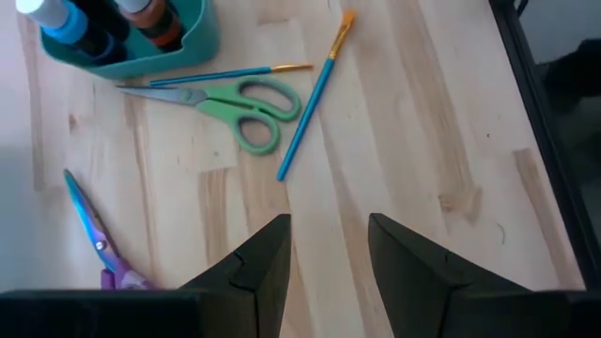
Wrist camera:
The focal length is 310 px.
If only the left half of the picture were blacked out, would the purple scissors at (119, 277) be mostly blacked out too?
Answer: Yes
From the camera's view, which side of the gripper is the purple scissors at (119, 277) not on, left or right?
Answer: Right
